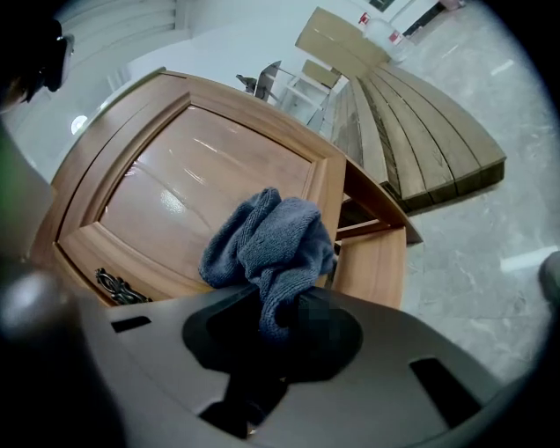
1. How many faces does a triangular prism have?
A triangular prism has five faces.
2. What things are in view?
There is a gripper, a blue-grey cloth, a panelled wooden door, a slatted wooden platform, a cardboard box and a bottle.
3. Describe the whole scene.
A gripper holds a bunched blue-grey cloth in front of a brown panelled wooden door with a dark ornate handle. Behind it, a slatted wooden platform stands on a shiny grey floor, with a cardboard box and a bottle near its far end.
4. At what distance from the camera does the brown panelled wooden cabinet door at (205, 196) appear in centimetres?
It's 10.9 centimeters away.
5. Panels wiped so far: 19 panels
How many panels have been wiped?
So far, 19 panels have been wiped.
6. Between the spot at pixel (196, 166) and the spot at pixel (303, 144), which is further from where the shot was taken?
The spot at pixel (303, 144), I'd say.
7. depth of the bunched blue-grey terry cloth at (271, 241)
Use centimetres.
Roughly 8.8 centimeters.
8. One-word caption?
Wiping
